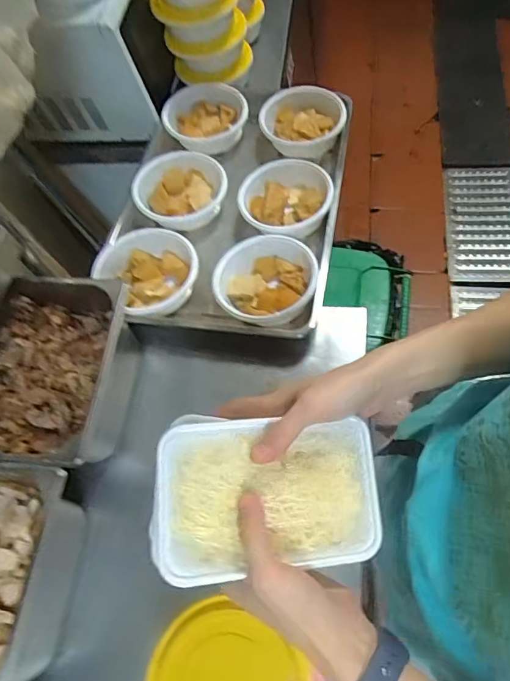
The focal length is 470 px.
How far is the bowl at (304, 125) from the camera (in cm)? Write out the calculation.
Edge pixels: (258, 121), (347, 121)
Physical size ~ 18.6 cm
Size in pixels = 347 - 258 = 89 px
Distance from the camera = focal length * physical size / size in pixels = 470 * 18.6 / 89 = 98.2 cm
